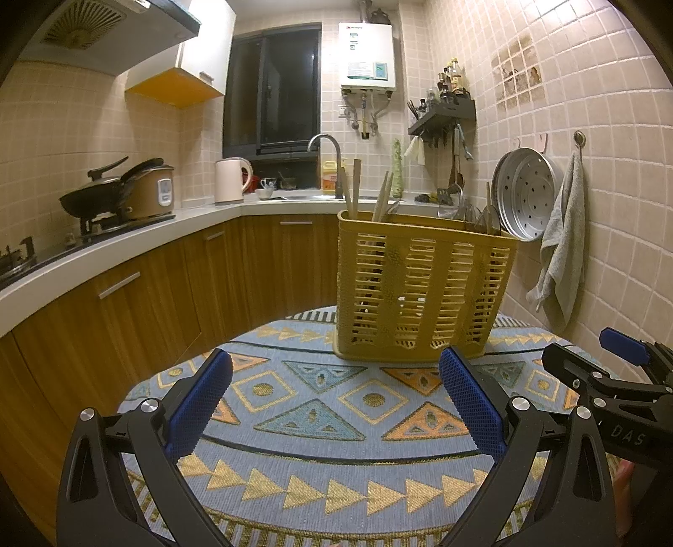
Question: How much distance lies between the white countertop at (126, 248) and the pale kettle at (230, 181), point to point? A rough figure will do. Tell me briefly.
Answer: About 84 cm apart.

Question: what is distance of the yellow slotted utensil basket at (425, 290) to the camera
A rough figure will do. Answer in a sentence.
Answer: I'd estimate 24 cm.

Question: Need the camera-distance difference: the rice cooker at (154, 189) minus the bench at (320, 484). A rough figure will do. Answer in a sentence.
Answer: It's 73 cm deeper.

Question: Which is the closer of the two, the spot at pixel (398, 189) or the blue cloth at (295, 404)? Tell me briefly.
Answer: the blue cloth at (295, 404)

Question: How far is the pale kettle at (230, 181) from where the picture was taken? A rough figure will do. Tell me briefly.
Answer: Roughly 116 cm.

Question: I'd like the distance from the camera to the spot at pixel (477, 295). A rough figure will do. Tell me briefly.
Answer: Close to 24 cm.

